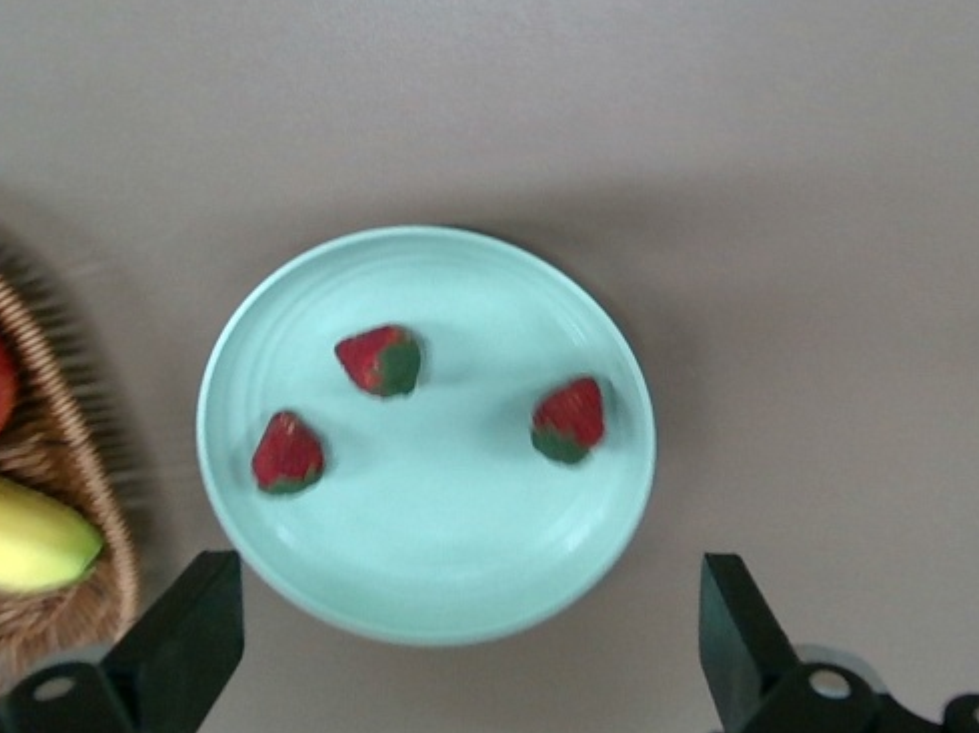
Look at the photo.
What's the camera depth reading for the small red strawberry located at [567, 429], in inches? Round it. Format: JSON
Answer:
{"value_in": 13}
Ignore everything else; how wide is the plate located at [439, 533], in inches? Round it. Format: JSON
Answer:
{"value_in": 8}
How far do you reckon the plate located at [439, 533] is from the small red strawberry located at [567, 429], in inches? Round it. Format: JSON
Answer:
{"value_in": 4}
